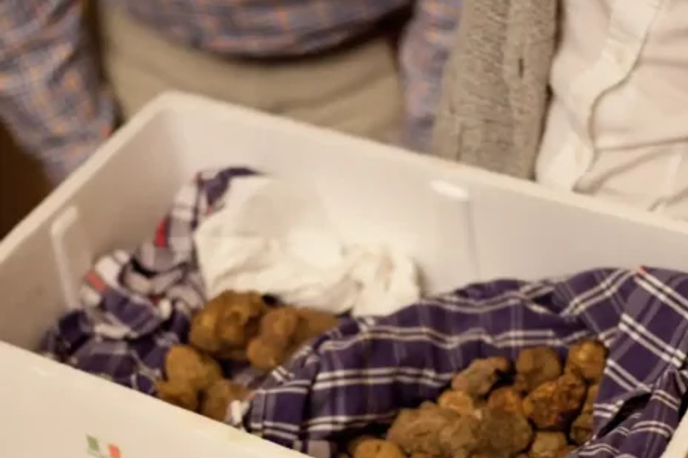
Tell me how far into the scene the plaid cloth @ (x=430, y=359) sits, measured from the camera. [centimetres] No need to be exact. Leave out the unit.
155

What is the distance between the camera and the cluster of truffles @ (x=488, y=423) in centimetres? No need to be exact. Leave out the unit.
146

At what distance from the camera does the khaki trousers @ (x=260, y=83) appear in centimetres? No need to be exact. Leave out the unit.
186

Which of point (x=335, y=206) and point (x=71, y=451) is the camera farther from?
point (x=335, y=206)

